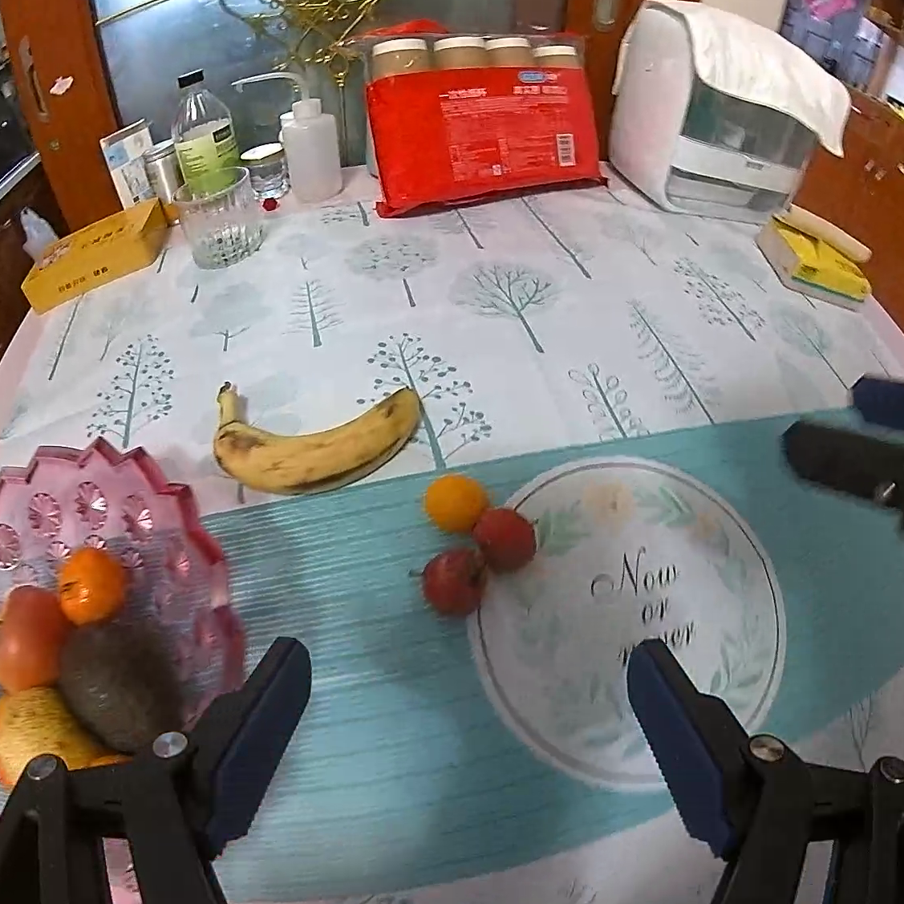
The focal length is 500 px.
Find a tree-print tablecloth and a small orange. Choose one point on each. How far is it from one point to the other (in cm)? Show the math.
Tree-print tablecloth: pixel (547, 295), depth ≈ 39.6 cm
Small orange: pixel (456, 501), depth ≈ 26.6 cm
Gap in the image plane ≈ 20.0 cm
Depth gap = 39.6 - 26.6 = 13.0 cm
Distance = √(gap in the image plane² + depth gap²) = √(20.0² + 13.0²) = 23.9 cm
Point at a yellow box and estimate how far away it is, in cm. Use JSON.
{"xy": [94, 255], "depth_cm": 37.9}
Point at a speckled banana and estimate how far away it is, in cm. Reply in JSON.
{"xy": [314, 452], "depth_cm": 27.2}
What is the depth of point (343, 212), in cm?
46.1
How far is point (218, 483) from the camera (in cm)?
29.5
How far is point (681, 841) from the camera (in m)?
0.206
